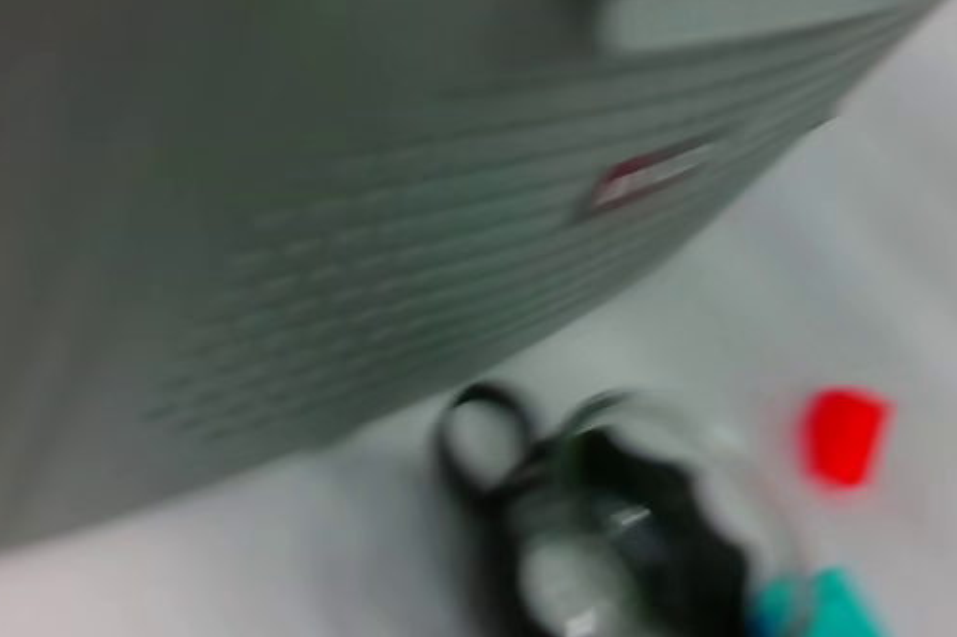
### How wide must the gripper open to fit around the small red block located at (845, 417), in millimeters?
25 mm

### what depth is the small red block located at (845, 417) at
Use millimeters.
399 mm

